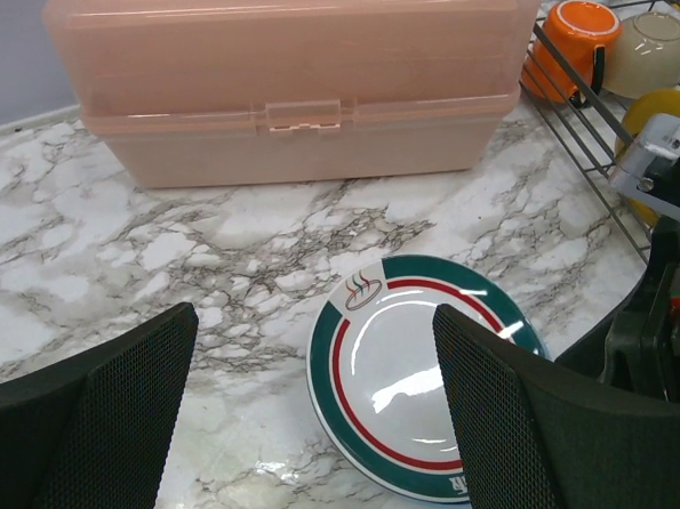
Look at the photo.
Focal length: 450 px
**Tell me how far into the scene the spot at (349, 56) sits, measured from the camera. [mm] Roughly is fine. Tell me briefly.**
Along the camera's viewing axis, the spot at (349, 56) is 384 millimetres out.

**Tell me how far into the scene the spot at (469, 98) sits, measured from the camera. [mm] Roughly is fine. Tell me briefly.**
Along the camera's viewing axis, the spot at (469, 98) is 425 millimetres out.

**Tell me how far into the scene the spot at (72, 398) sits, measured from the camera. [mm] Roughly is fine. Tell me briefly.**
Along the camera's viewing axis, the spot at (72, 398) is 80 millimetres out.

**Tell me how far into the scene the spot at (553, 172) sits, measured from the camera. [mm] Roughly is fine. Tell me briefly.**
Along the camera's viewing axis, the spot at (553, 172) is 536 millimetres out.

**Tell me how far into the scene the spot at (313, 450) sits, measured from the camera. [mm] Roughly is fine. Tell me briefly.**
Along the camera's viewing axis, the spot at (313, 450) is 375 millimetres out.

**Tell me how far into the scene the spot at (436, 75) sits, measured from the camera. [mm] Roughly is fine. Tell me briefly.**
Along the camera's viewing axis, the spot at (436, 75) is 405 millimetres out.

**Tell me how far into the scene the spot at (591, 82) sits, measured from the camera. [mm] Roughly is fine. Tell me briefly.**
The spot at (591, 82) appears at a camera distance of 523 millimetres.

